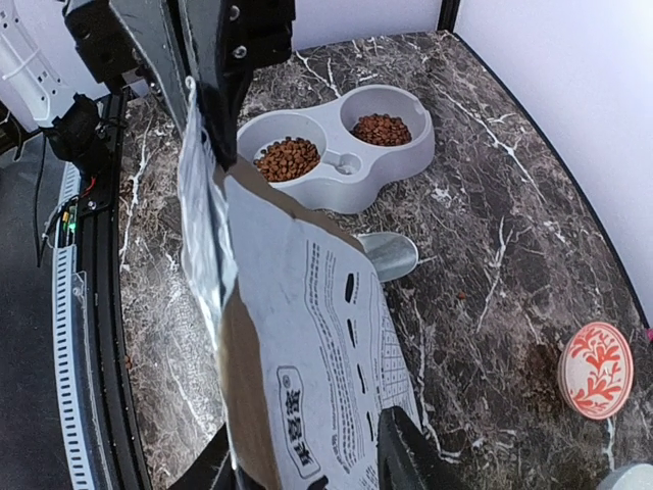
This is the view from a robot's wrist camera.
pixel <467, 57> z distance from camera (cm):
59.5
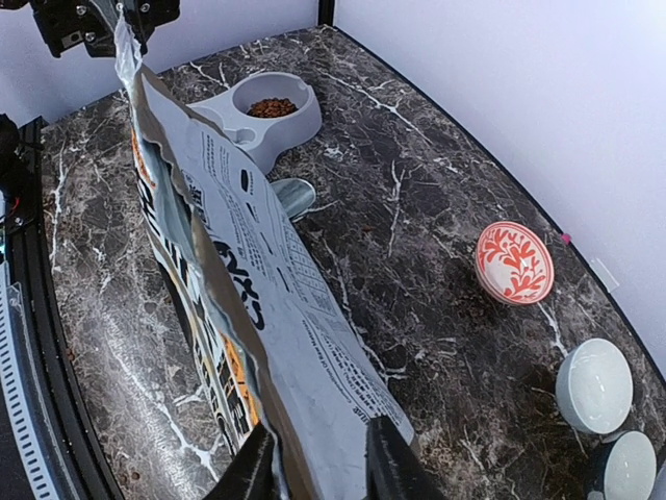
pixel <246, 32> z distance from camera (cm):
71.1
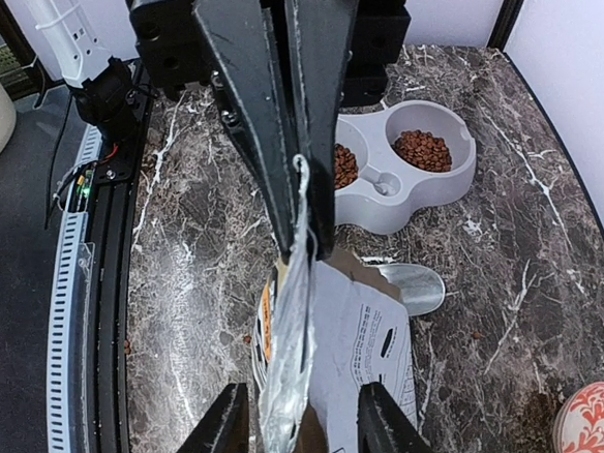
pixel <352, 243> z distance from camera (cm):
43.5
